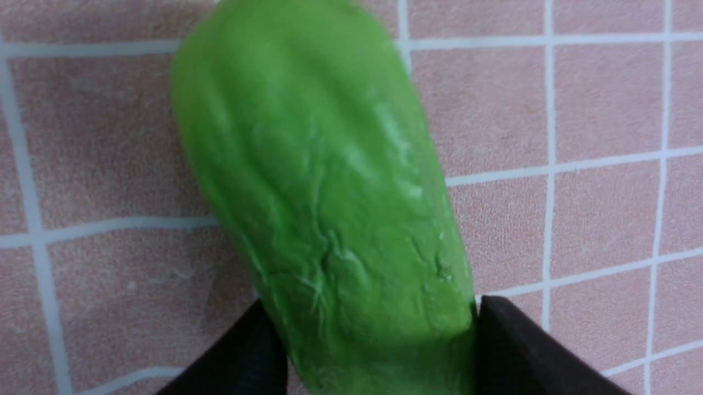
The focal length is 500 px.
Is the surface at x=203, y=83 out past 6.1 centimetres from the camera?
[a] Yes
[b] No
[a] Yes

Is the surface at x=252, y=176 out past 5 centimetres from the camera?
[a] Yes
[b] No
[a] Yes

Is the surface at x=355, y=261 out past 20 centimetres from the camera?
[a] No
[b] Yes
[a] No

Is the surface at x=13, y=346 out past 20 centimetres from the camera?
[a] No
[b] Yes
[a] No

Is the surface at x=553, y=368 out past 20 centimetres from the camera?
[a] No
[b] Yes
[a] No

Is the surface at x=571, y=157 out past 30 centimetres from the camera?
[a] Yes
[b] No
[b] No

